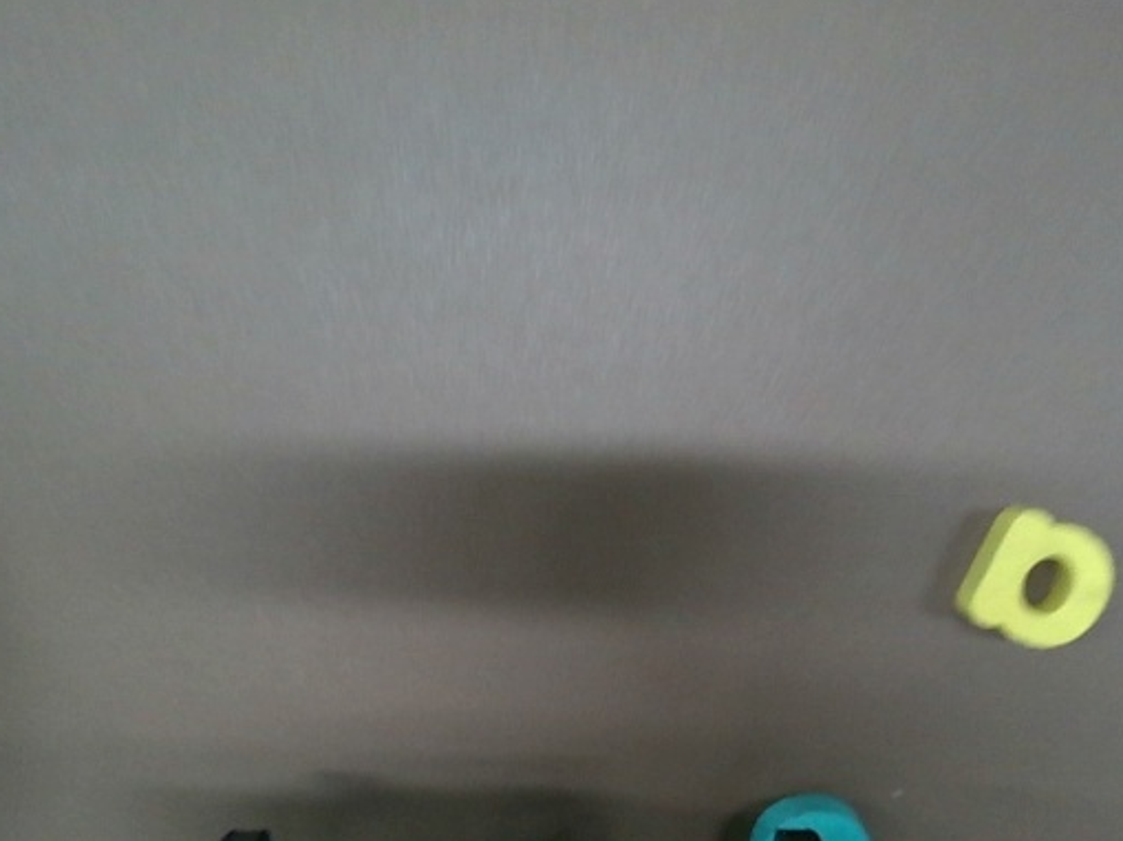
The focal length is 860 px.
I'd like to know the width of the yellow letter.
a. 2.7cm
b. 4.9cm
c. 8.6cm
a
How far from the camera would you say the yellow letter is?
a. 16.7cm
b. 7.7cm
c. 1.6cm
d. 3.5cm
a
